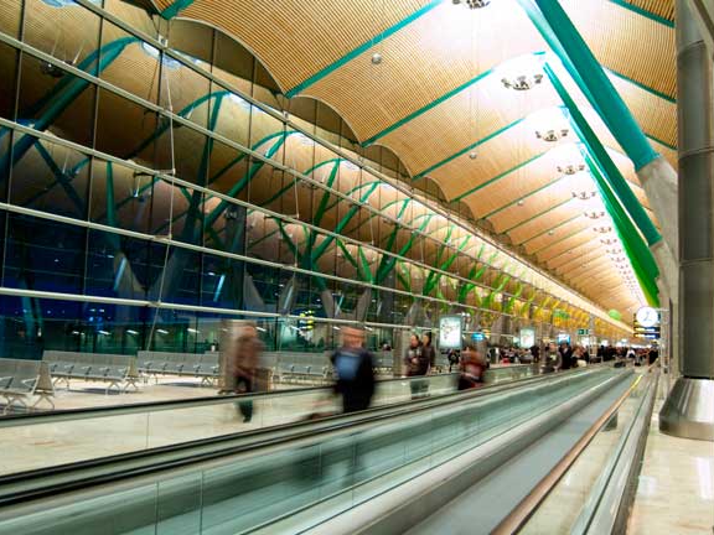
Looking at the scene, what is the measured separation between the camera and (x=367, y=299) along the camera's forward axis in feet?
94.5

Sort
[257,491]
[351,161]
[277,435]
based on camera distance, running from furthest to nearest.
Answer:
[351,161], [277,435], [257,491]

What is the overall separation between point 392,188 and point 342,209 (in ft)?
17.6

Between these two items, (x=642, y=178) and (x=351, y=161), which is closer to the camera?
(x=642, y=178)

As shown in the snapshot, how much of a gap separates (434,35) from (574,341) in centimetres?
4732

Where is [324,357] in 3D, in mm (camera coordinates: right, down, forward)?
(-1114, 3048, 24346)

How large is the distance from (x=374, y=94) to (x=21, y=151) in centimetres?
1574

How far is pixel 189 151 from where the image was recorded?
19586 millimetres

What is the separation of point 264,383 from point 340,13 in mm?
15034

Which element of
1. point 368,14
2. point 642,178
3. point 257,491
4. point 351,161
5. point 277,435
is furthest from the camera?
point 351,161

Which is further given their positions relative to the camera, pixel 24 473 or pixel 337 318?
pixel 337 318

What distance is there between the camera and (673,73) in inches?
996

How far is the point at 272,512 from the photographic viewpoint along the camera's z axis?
5.88 m

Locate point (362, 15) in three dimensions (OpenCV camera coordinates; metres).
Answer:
(0.18, -8.15, 23.20)

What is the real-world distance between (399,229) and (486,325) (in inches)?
619

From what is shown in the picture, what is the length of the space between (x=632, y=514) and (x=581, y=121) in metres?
24.7

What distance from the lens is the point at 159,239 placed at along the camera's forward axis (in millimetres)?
18071

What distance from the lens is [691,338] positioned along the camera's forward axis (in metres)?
13.1

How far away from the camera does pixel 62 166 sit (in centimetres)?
1584

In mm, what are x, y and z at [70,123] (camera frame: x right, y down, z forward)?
(-6432, -3237, 16105)

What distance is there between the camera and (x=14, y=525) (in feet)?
10.8

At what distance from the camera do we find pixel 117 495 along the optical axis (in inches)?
155
